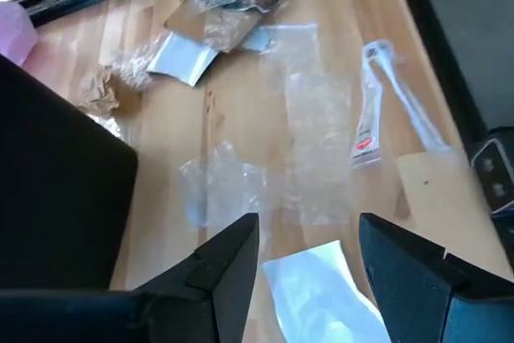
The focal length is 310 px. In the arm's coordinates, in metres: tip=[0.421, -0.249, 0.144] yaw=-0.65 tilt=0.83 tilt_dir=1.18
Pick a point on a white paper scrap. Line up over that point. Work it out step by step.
White paper scrap: at (320, 287)
Going straight down, the gripper lands at: (346, 277)
Gap right in the picture: about -0.022 m
Gap up in the picture: about -0.006 m
Picture right, in the arm's axes = (cos(yaw), sin(yaw)) = (cos(-0.65), sin(-0.65)) = (0.796, -0.605)
Picture up, in the arm's axes = (-sin(yaw), cos(yaw)) = (0.605, 0.796)
Move = gap right * picture right + gap up * picture up = -0.022 * (0.796, -0.605) + (-0.006) * (0.605, 0.796) = (-0.021, 0.009) m
New position = tip + move = (0.421, -0.249) + (-0.021, 0.009) = (0.400, -0.240) m
Distance to move = sqrt((-0.021)^2 + 0.009^2) = 0.023 m
Lined up to begin with (within 0.02 m)? 0.023 >= 0.02, so no
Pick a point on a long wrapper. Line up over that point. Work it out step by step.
Long wrapper: at (372, 125)
Going straight down, the gripper lands at: (346, 277)
Gap right in the picture: about 0.036 m
Gap up in the picture: about 0.129 m
Picture right, in the arm's axes = (cos(yaw), sin(yaw)) = (cos(-0.65), sin(-0.65)) = (0.796, -0.605)
Picture up, in the arm's axes = (-sin(yaw), cos(yaw)) = (0.605, 0.796)
Move = gap right * picture right + gap up * picture up = 0.036 * (0.796, -0.605) + 0.129 * (0.605, 0.796) = (0.107, 0.081) m
New position = tip + move = (0.421, -0.249) + (0.107, 0.081) = (0.528, -0.168) m
Distance to move = sqrt(0.107^2 + 0.081^2) = 0.134 m
Lined up to begin with (within 0.02 m)? 0.134 >= 0.02, so no
